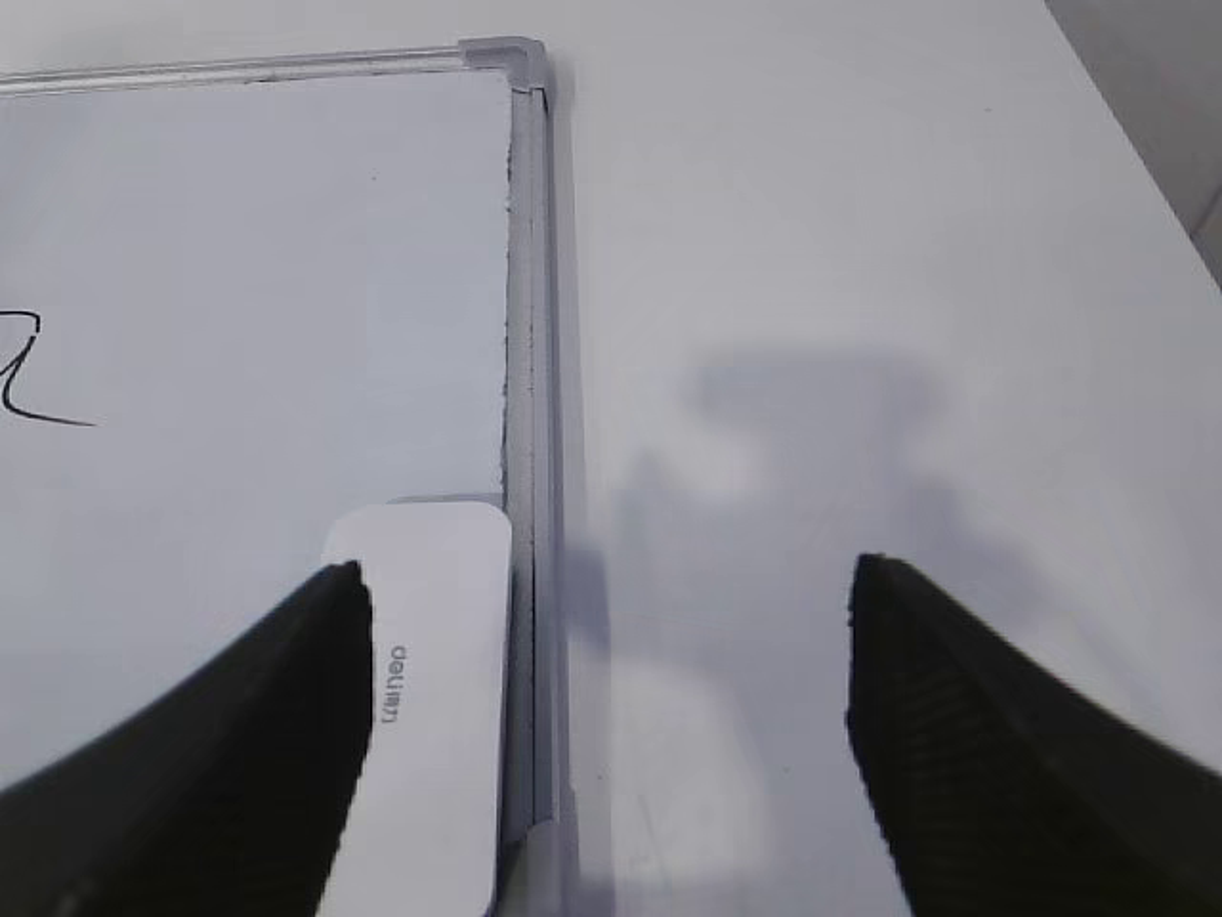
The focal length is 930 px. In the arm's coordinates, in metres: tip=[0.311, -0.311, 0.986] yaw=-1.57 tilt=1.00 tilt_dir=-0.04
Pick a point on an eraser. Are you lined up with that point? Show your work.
Eraser: at (426, 671)
Spot straight below the gripper: (567, 842)
Gap right in the image ≈ -0.040 m
Gap up in the image ≈ 0.042 m
Image right, in the arm's axes = (cos(yaw), sin(yaw)) = (cos(-1.57), sin(-1.57)) = (0.001, -1.000)
Image up, in the arm's axes = (-sin(yaw), cos(yaw)) = (1.000, 0.001)
Move = gap right × image right + gap up × image up = -0.040 × (0.001, -1.000) + 0.042 × (1.000, 0.001) = (0.042, 0.040) m
New position = tip + move = (0.311, -0.311) + (0.042, 0.040) = (0.353, -0.271) m
Distance to move = √(0.042² + 0.040²) = 0.058 m
Lined up (within 0.02 m)? 0.058 ≥ 0.02, so no
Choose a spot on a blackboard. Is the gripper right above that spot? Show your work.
Blackboard: at (531, 285)
Spot straight below the gripper: (567, 842)
Gap right in the image ≈ -0.015 m
Gap up in the image ≈ 0.226 m
Image right, in the arm's axes = (cos(yaw), sin(yaw)) = (cos(-1.57), sin(-1.57)) = (0.001, -1.000)
Image up, in the arm's axes = (-sin(yaw), cos(yaw)) = (1.000, 0.001)
Move = gap right × image right + gap up × image up = -0.015 × (0.001, -1.000) + 0.226 × (1.000, 0.001) = (0.226, 0.015) m
New position = tip + move = (0.311, -0.311) + (0.226, 0.015) = (0.537, -0.296) m
Distance to move = √(0.226² + 0.015²) = 0.226 m
Lined up (within 0.02 m)? 0.226 ≥ 0.02, so no
